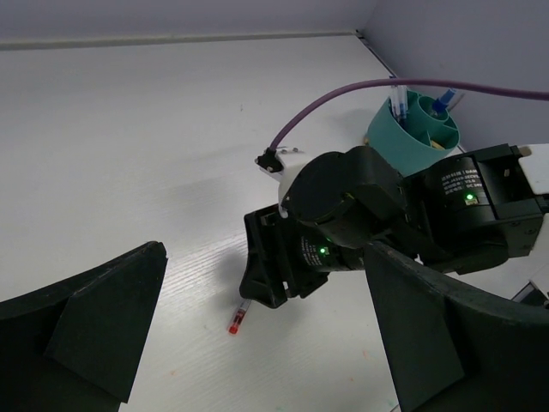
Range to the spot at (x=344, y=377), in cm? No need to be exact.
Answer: Roughly 40 cm.
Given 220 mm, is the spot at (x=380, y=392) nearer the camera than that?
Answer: No.
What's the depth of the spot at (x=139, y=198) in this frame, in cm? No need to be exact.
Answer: Roughly 44 cm.
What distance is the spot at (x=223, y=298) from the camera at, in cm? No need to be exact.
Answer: Roughly 41 cm.
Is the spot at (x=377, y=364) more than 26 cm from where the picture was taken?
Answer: Yes.
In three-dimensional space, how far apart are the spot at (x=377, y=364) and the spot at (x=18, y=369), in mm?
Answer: Roughly 433 mm.
